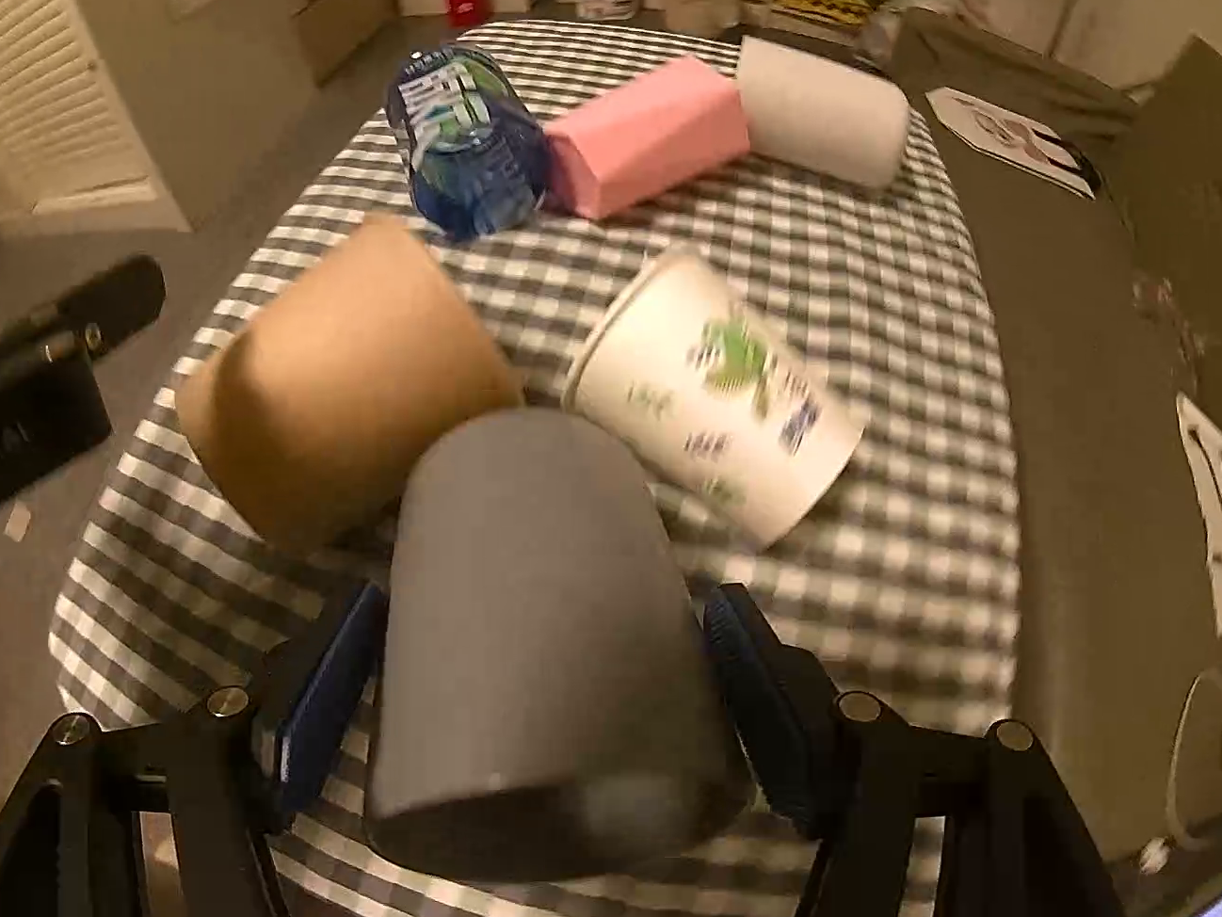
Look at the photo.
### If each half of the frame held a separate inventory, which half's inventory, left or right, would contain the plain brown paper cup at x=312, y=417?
left

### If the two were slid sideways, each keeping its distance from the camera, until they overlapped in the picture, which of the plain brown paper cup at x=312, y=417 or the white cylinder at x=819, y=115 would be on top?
the plain brown paper cup

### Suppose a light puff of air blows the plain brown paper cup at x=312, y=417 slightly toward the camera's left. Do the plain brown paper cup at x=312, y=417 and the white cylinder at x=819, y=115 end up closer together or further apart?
further apart

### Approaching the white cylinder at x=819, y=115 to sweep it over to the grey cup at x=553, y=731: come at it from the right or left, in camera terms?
right

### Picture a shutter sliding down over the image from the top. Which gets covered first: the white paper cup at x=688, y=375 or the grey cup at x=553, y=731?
the white paper cup

